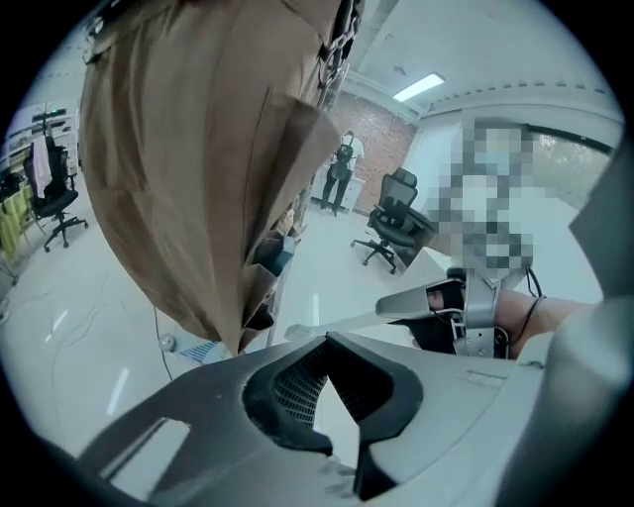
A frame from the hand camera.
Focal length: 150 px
[request] From the viewpoint of this shot, is point 372,128 under 6.1 meters away? Reply YES or NO.
[reply] YES
[request] From the viewpoint of this shot, is point 424,143 under 1 meter away? Reply YES or NO.
[reply] NO
[request] From the viewpoint of this shot, is point 280,192 under 0.086 meters away? Reply YES or NO.
[reply] NO
[request] From the viewpoint of this shot, is point 377,135 under 5.7 meters away? Reply YES or NO.
[reply] YES
